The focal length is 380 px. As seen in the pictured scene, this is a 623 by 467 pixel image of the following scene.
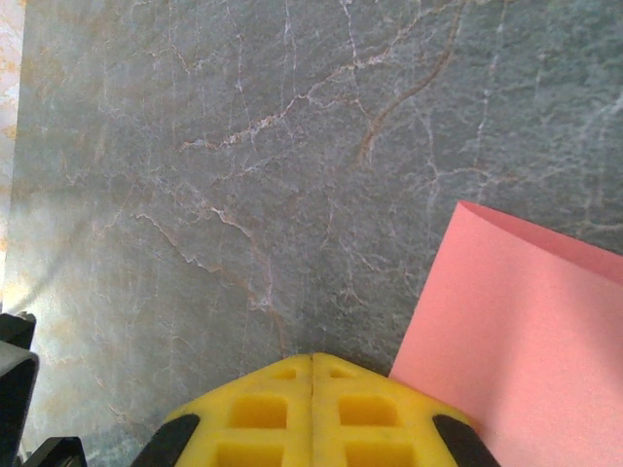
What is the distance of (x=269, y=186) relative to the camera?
11.2 cm

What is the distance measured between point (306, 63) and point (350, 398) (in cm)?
8.3

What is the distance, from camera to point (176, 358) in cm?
15.0

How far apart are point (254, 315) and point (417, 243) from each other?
0.059m

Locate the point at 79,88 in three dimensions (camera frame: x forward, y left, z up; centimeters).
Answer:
(23.6, 14.8, 8.9)

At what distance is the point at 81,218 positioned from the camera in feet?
0.761

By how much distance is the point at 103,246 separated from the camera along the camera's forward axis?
0.674 ft

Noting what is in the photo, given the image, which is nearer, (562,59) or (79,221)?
(562,59)

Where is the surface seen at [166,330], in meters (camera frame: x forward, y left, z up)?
(0.156, 0.061, -0.041)

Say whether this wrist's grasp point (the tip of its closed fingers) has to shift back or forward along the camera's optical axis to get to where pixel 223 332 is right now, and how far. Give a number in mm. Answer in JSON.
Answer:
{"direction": "forward", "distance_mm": 35}

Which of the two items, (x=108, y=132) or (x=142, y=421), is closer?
(x=142, y=421)

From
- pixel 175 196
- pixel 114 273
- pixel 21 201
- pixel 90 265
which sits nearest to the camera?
pixel 175 196

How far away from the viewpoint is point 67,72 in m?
0.254

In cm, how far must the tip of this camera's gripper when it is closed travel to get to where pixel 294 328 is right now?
1.5

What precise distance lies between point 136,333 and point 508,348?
6.44 inches

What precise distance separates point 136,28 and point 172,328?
139mm

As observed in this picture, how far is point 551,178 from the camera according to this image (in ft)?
0.207

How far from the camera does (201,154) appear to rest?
13.8 centimetres

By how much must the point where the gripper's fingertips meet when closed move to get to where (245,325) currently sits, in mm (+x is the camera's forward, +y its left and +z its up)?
(26, 22, 5)

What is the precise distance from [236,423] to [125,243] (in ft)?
0.470

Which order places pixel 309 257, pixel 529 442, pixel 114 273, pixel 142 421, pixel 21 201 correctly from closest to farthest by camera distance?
pixel 529 442 < pixel 309 257 < pixel 142 421 < pixel 114 273 < pixel 21 201

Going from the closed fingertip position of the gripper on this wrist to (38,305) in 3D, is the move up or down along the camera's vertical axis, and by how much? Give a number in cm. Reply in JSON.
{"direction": "down", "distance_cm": 2.6}

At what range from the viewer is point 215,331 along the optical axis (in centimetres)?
13.1

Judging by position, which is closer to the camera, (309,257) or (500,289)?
(500,289)

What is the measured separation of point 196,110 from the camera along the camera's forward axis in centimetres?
14.0

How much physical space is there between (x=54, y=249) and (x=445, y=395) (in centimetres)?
29.8

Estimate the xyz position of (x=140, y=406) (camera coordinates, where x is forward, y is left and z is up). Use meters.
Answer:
(0.173, 0.080, -0.081)
